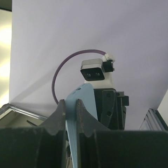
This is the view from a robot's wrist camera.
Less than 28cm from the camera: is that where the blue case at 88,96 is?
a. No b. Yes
b
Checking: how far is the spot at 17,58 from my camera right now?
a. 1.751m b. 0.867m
b
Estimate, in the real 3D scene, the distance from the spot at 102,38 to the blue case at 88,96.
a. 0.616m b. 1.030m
a
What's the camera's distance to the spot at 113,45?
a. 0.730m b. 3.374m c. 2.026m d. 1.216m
a
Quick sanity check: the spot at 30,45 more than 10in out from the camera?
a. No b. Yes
b
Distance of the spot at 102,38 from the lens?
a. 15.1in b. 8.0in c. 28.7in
c
